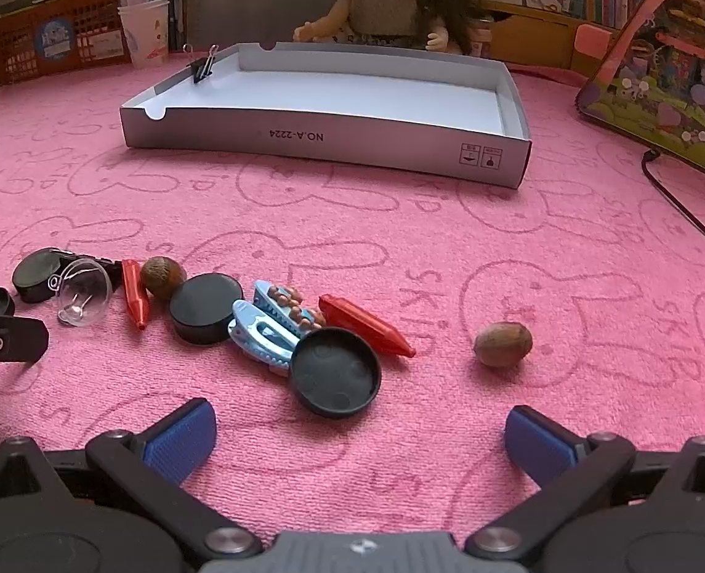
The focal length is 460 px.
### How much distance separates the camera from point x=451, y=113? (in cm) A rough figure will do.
38 centimeters

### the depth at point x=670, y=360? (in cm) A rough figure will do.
18 centimeters

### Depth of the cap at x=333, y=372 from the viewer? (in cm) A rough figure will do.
17 centimeters

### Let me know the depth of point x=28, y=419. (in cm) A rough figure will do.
15 centimeters

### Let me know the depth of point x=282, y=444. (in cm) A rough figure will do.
15 centimeters

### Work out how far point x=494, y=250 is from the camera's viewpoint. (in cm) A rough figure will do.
24 centimeters

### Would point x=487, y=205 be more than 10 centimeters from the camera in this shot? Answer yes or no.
Yes

